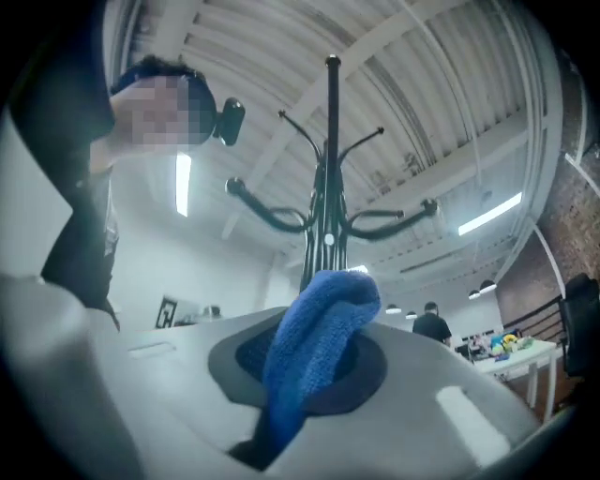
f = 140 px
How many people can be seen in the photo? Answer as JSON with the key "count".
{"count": 2}

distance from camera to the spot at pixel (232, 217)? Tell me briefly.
The spot at pixel (232, 217) is at a depth of 210 centimetres.

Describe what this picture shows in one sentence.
A fisheye view of a bright indoor room shows a blue cloth in front of a dark coat stand, with a person wearing a head-mounted device on the left and another person near a cluttered white table in the background.

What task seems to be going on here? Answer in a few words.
Handling a blue cloth, perhaps to hang it up

